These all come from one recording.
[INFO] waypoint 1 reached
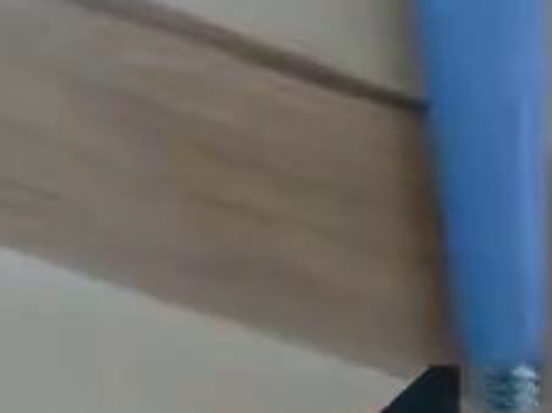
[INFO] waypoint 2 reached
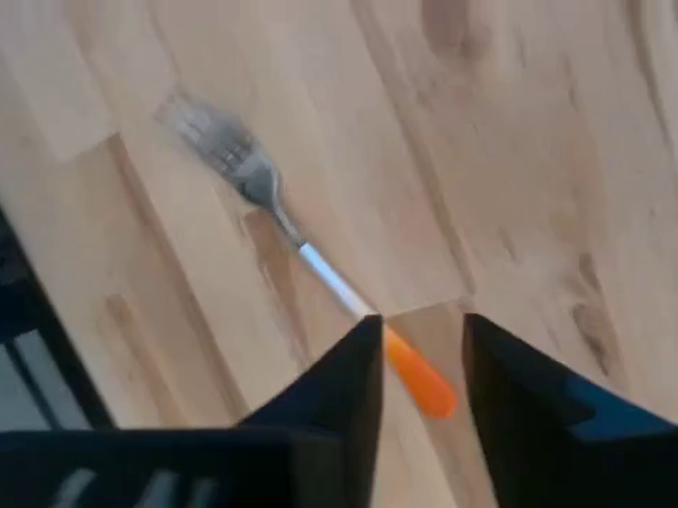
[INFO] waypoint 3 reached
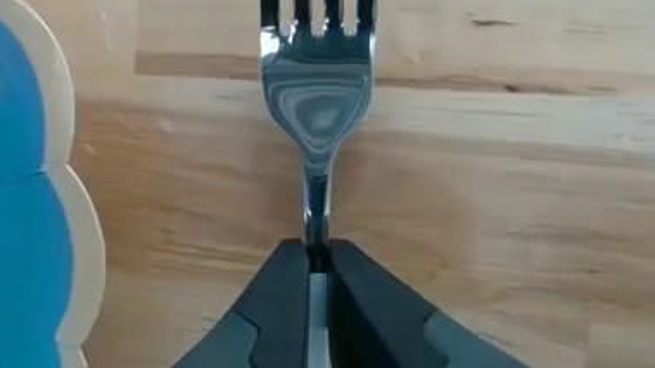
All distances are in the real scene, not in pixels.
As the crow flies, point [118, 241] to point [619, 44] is 5.0 in.
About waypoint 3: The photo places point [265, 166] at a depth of 5.3 in.
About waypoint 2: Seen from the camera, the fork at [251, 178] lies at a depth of 8.5 in.
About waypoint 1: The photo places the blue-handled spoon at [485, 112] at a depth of 4.6 in.
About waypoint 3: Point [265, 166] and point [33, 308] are 2.5 in apart.
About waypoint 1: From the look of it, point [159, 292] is 6.0 in from the camera.
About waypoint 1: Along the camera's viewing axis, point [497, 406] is 5.2 in out.
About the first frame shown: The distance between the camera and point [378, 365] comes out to 5.9 in.
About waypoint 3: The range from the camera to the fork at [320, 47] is 4.3 in.
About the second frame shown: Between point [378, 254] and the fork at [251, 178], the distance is 2.7 in.
